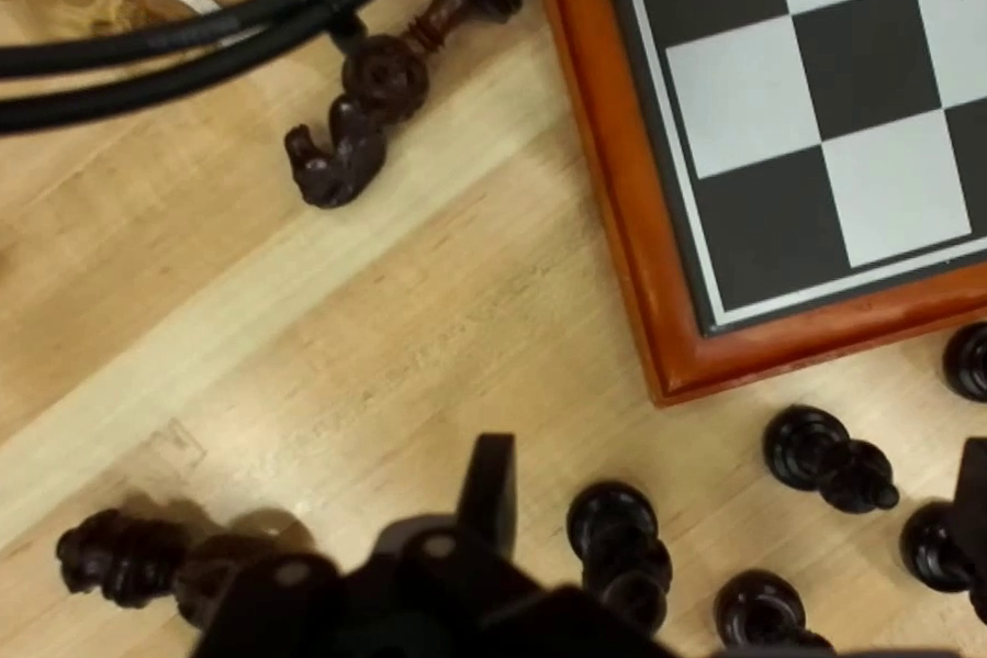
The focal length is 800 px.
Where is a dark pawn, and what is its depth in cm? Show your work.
Pixel: (610, 523)
Edges: (583, 571), (664, 546)
Size in the image = sqrt((664 - 583)**2 + (571 - 546)**2) = 85 px
Physical size ~ 2.4 cm
Distance from the camera = focal length * physical size / size in the image = 800 * 2.4 / 85 = 22.6 cm
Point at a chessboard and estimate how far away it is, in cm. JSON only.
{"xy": [898, 157], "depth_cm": 25.0}
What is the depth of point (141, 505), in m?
0.270
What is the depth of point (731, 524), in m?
0.280
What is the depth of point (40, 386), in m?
0.264
